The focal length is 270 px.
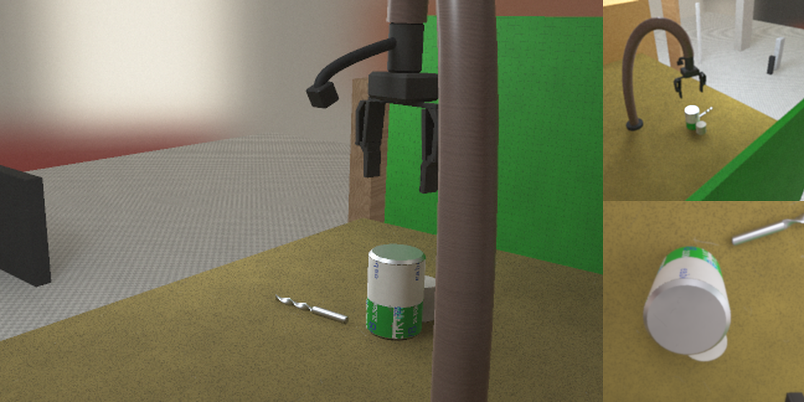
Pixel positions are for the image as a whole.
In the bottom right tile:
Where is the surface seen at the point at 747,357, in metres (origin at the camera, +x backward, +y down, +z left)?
(-0.377, 0.076, -0.060)

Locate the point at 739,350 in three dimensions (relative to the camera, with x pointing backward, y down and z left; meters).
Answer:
(-0.372, 0.067, -0.048)

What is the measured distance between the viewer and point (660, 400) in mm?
410

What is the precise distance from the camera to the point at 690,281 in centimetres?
21.2

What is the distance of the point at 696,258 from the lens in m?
0.262

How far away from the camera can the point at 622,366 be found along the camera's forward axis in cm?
38.1

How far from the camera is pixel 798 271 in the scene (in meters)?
0.325

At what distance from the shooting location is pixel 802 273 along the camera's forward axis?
326 mm

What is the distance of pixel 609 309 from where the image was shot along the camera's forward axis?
34.1cm

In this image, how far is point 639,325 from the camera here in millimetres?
352
